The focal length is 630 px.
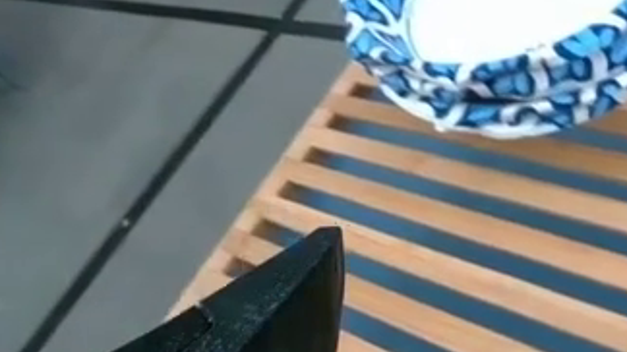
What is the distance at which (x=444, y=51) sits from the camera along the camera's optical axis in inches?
13.48

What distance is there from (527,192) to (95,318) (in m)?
1.81

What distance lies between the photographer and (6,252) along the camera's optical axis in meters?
2.31

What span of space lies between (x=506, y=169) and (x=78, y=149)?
7.797ft

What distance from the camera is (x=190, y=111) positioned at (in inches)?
92.15

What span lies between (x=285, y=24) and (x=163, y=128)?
58.5 cm

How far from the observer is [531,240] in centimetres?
28.9

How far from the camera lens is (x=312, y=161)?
0.40m

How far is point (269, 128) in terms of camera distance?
208.8 cm

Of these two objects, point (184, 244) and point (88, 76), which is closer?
point (184, 244)

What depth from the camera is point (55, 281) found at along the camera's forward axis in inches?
83.00

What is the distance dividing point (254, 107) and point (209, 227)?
1.546 ft

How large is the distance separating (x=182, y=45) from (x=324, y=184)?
7.832 ft

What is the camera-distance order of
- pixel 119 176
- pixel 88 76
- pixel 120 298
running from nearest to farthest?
pixel 120 298 < pixel 119 176 < pixel 88 76

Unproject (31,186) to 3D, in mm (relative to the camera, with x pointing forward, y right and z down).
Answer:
(2484, -993, 34)

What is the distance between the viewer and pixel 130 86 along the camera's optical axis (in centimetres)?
262.3

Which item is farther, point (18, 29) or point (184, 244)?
point (18, 29)

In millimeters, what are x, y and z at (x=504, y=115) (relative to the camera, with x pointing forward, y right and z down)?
(278, 88, -28)

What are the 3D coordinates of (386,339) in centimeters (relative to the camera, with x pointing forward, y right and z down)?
(31.3, 3.7, 8.1)

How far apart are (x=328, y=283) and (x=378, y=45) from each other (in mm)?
243

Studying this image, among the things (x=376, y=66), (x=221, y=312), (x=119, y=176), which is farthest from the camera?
(x=119, y=176)

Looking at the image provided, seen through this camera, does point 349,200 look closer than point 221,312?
No

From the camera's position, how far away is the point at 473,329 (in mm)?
278
